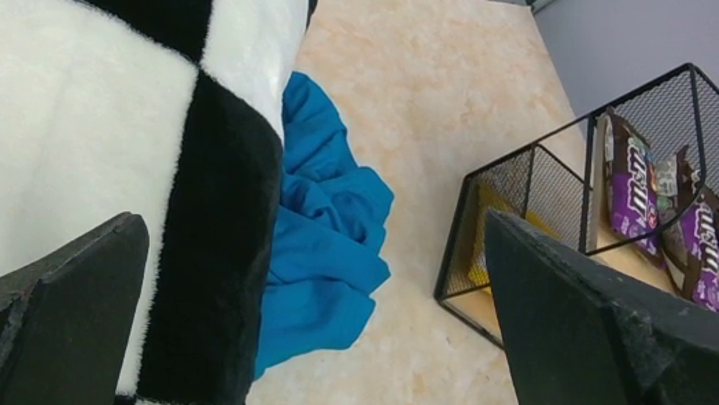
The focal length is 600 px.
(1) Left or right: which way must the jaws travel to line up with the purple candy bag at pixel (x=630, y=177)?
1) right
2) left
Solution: 1) right
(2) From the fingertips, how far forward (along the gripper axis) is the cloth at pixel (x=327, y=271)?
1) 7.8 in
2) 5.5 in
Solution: 2) 5.5 in
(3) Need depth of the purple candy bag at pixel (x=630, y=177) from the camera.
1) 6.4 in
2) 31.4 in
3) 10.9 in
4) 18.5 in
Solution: 4) 18.5 in
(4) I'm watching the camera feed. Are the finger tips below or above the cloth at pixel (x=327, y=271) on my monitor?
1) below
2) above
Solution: 2) above
